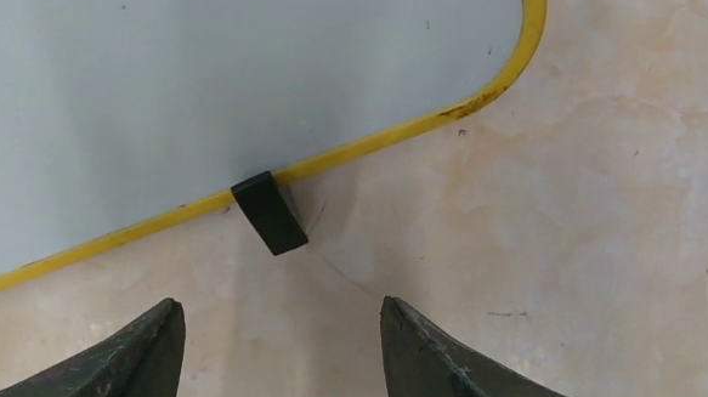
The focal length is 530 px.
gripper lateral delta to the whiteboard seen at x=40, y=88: 2 inches left
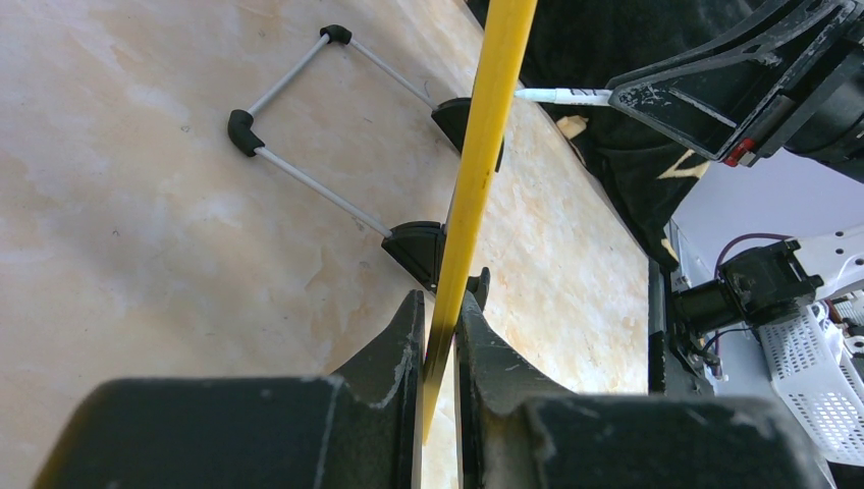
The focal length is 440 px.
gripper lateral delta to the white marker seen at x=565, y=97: 3 inches right
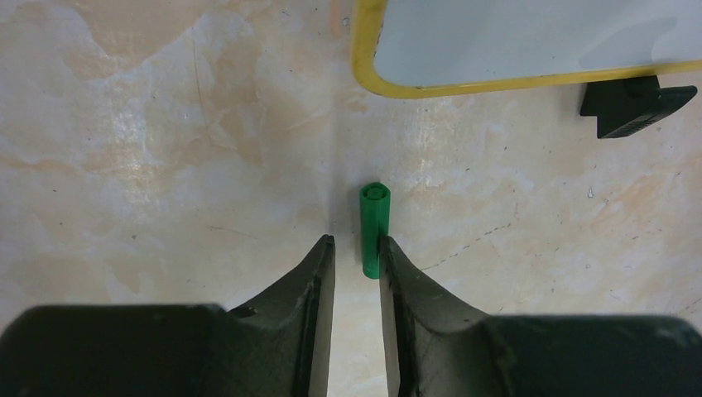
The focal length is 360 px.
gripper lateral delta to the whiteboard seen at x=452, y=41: 1 inch right
